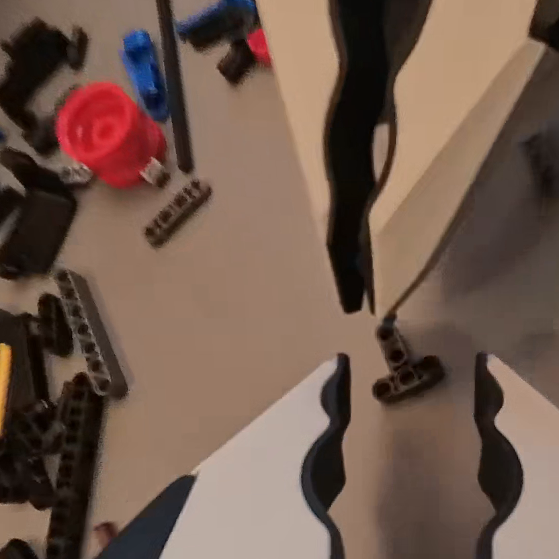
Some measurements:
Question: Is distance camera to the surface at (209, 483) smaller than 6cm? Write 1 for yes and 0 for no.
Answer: 0

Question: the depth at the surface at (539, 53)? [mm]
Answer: The surface at (539, 53) sits about 93mm away.

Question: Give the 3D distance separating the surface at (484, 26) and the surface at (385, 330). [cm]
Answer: Just about 10cm.

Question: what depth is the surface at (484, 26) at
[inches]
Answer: Estimated at 4in.

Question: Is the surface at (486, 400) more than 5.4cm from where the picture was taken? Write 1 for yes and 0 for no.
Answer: 1

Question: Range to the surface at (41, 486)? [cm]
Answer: I'd say 21cm.

